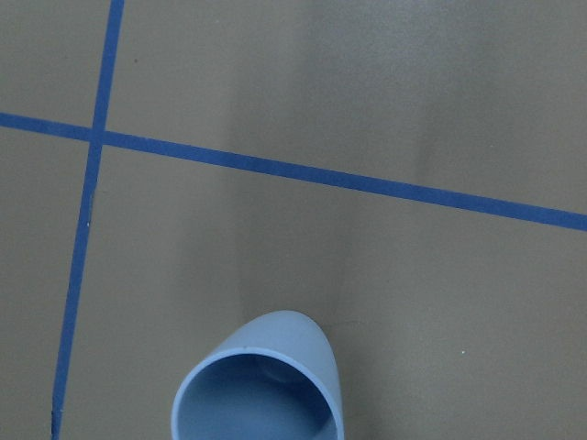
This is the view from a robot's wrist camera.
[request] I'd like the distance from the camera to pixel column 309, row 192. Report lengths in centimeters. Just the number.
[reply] 28.5
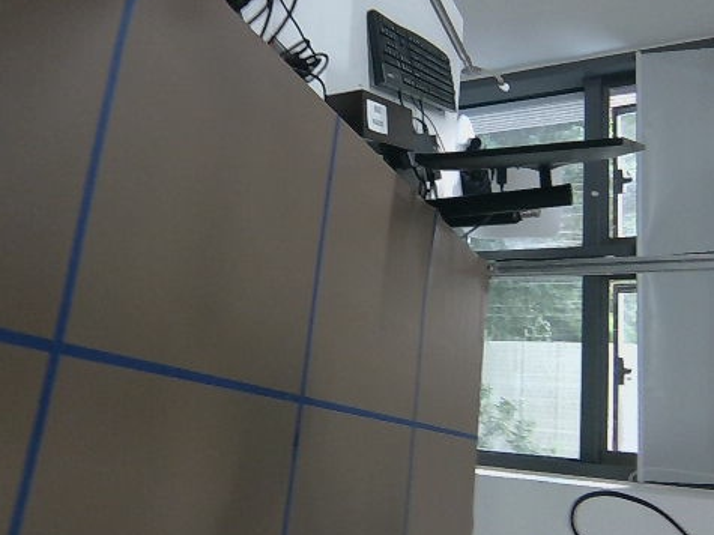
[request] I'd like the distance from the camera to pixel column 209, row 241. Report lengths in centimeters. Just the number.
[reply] 70.6
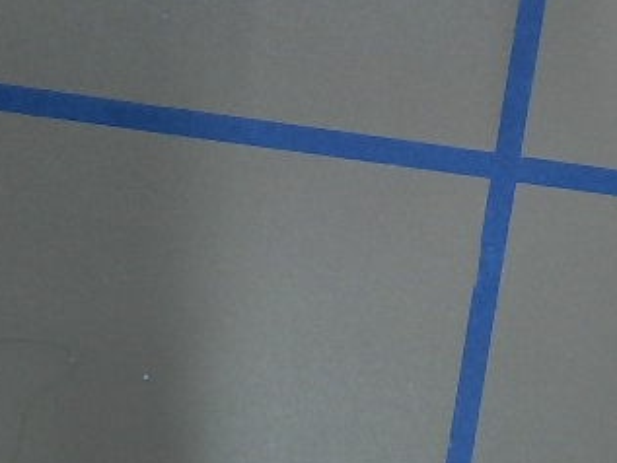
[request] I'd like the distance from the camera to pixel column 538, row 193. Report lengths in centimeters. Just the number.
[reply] 34.3
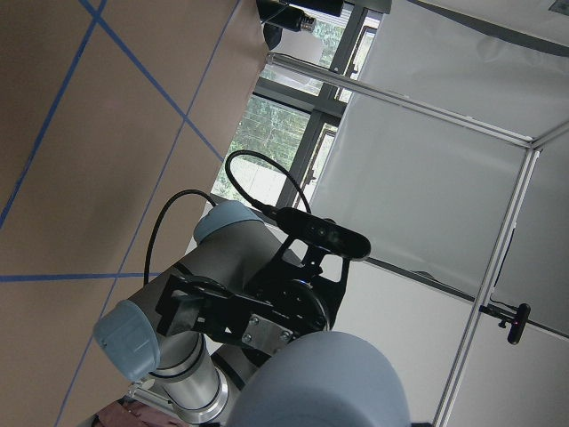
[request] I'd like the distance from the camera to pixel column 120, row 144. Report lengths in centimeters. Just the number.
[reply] 76.3
